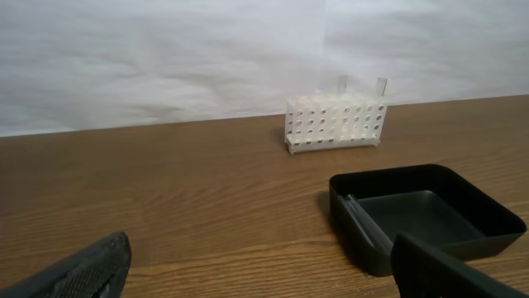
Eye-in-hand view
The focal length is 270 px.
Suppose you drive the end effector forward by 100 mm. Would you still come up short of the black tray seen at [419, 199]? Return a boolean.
True

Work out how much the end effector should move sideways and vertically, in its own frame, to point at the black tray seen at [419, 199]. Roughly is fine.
Right: 22 cm, then down: 16 cm

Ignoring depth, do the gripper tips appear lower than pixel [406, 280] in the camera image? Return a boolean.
False

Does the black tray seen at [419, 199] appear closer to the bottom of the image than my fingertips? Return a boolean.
False

